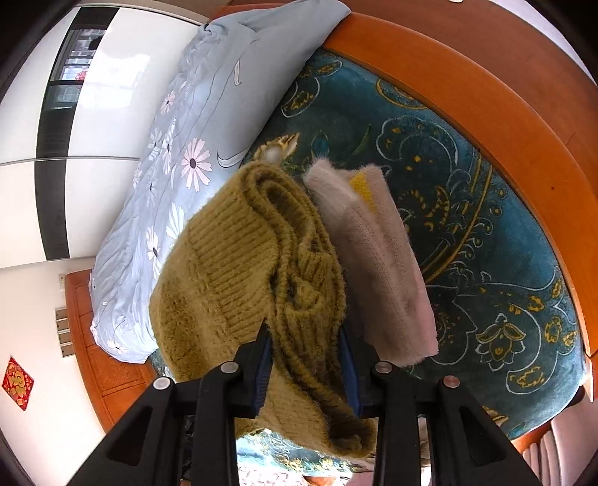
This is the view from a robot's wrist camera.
At what distance from the camera does the spot at pixel (x=207, y=79) appear? Tell me briefly. 18.4 inches from the camera.
distance the bed at (x=467, y=232) and the blue floral quilt at (x=209, y=123)
Tell me briefly. About 22.1 inches apart.
The bed at (x=467, y=232) and the spot at pixel (x=145, y=164): which is further from the camera? Tell me briefly. The spot at pixel (x=145, y=164), it's more distant.
